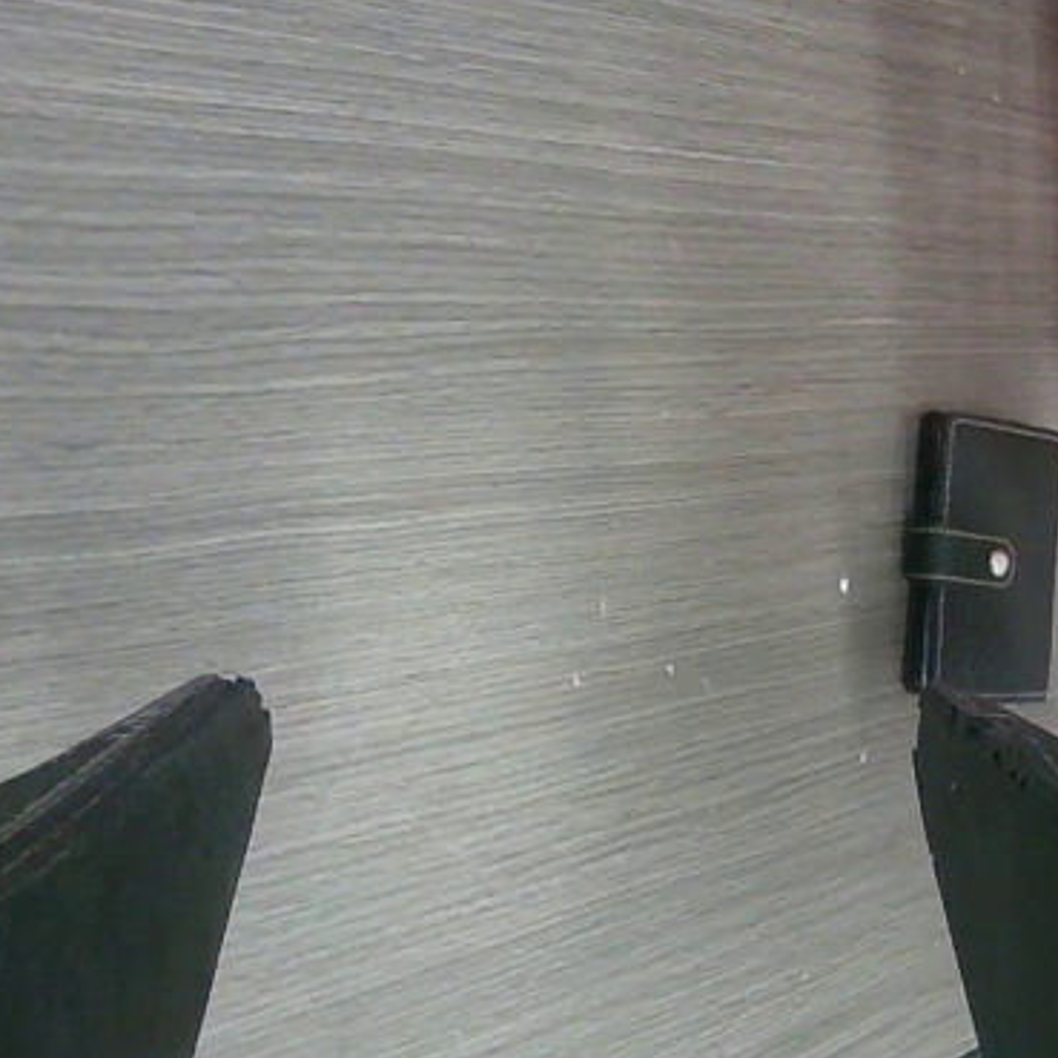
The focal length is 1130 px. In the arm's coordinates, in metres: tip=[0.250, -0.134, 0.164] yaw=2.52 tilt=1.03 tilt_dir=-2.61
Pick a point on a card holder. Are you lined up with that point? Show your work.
Card holder: pixel (982, 543)
Going straight down, the gripper lands at: (238, 649)
Gap right in the picture ≈ 0.257 m
Gap up in the picture ≈ 0.031 m
Picture right, in the arm's axes = (cos(yaw), sin(yaw)) = (cos(2.52), sin(2.52)) = (-0.813, 0.582)
Picture up, in the arm's axes = (-sin(yaw), cos(yaw)) = (-0.582, -0.813)
Move = gap right * picture right + gap up * picture up = 0.257 * (-0.813, 0.582) + 0.031 * (-0.582, -0.813) = (-0.227, 0.124) m
New position = tip + move = (0.250, -0.134) + (-0.227, 0.124) = (0.023, -0.010) m
Length of the move = sqrt((-0.227)^2 + 0.124^2) = 0.259 m
Lined up (within 0.02 m)? 0.259 >= 0.02, so no
